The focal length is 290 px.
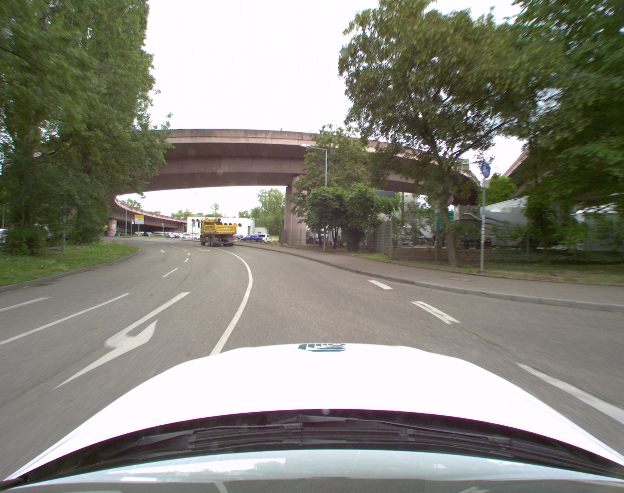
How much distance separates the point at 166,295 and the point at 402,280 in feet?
22.1

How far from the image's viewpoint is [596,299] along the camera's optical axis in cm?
587

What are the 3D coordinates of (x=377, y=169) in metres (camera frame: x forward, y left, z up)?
(15.45, -3.60, 4.18)

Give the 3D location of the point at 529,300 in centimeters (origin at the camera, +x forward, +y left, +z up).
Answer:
(630, -480, -117)

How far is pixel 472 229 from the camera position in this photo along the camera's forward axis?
17553 millimetres

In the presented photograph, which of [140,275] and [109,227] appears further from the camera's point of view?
[109,227]

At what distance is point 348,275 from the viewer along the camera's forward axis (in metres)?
10.9

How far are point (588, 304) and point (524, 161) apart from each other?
850 centimetres

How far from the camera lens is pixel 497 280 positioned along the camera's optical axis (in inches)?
335

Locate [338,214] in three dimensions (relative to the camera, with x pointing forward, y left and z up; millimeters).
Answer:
(24534, -2325, 2747)

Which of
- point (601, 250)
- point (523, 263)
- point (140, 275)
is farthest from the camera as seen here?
point (601, 250)

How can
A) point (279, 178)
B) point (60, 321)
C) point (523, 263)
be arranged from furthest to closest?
1. point (279, 178)
2. point (523, 263)
3. point (60, 321)

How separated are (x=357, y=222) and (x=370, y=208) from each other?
1.98 meters

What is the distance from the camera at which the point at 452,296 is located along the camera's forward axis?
6.90 metres

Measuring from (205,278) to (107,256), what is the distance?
12705 millimetres

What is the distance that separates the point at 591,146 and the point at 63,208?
877 inches

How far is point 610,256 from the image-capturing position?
1601cm

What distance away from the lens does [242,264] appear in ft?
50.6

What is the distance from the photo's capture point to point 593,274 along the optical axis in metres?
9.36

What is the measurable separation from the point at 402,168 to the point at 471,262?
270 inches

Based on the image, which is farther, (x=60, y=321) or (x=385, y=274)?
(x=385, y=274)

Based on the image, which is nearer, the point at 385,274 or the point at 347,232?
the point at 385,274

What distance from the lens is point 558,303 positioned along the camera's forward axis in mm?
6003
